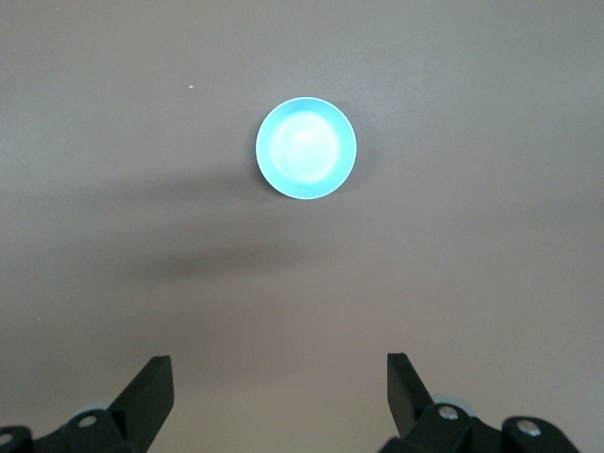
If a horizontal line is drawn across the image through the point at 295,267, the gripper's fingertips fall below it.
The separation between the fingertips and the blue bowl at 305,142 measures 353mm.
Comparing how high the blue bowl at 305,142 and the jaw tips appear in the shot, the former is higher.
